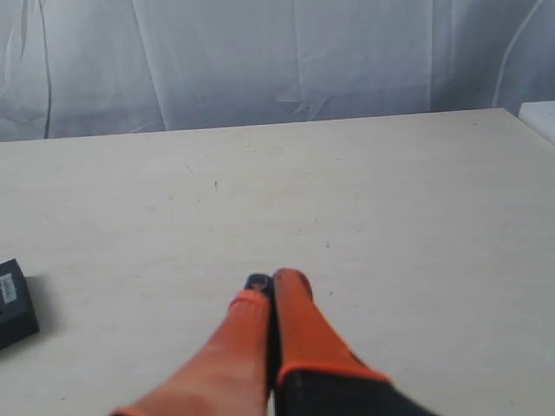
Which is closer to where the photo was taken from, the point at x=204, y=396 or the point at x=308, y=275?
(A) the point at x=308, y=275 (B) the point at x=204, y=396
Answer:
(B) the point at x=204, y=396
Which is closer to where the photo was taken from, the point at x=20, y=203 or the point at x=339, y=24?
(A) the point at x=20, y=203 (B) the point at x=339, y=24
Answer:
(A) the point at x=20, y=203
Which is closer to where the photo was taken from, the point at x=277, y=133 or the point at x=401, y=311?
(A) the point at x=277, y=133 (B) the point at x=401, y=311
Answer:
(B) the point at x=401, y=311
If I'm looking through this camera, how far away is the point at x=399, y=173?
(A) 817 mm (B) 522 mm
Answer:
(B) 522 mm
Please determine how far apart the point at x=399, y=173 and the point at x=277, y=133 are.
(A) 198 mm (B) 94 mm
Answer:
(A) 198 mm
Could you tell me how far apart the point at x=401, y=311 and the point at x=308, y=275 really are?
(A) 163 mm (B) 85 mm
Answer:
(B) 85 mm
